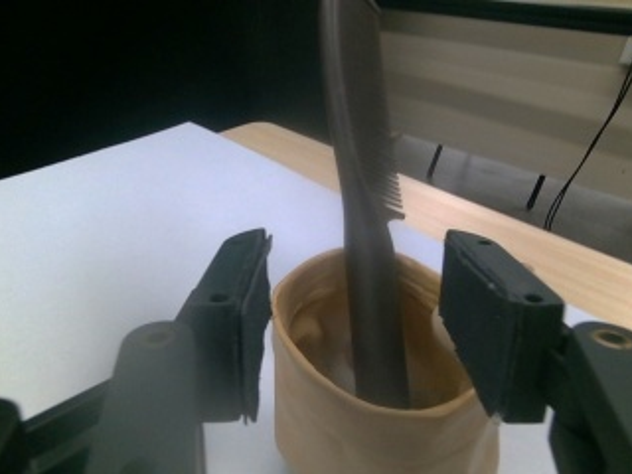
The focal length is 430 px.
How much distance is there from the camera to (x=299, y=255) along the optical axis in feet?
0.94

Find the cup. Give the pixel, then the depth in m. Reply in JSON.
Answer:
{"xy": [344, 423], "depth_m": 0.116}

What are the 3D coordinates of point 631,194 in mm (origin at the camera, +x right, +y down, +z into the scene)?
(870, -117, 1172)

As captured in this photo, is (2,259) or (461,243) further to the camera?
(2,259)

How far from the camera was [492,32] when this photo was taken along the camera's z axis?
4.004ft

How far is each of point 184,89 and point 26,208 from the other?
2.025ft

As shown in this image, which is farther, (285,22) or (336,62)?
(285,22)

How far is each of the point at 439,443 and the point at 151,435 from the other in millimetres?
88

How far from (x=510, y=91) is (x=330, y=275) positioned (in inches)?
51.66

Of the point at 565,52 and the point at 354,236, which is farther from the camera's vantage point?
the point at 565,52

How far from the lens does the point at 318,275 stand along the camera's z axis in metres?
0.16

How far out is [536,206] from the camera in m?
1.67

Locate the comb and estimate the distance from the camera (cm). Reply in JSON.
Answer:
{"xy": [364, 178], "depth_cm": 14.6}

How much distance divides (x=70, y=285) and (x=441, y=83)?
1.38 metres

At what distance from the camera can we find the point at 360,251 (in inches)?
5.33

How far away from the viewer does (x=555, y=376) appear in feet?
0.22

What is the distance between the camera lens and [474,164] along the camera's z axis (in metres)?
1.98

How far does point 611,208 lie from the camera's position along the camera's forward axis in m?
1.59

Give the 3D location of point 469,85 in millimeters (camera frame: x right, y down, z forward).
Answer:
(481, -475, 1340)
